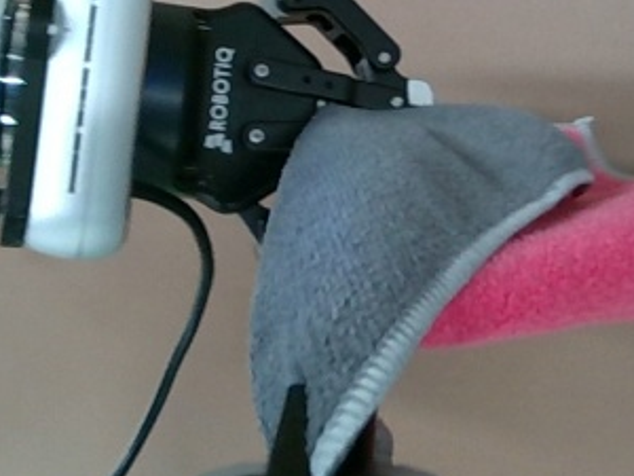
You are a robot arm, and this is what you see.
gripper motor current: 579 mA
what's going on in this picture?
a black robotiq gripper is up against a grey and pink cloth, with a plain tan surface behind it.
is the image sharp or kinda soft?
a bit soft and grainy
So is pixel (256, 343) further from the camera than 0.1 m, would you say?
Yep
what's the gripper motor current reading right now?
579 mA
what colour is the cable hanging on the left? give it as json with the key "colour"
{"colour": "black"}
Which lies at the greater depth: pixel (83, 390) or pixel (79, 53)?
pixel (83, 390)
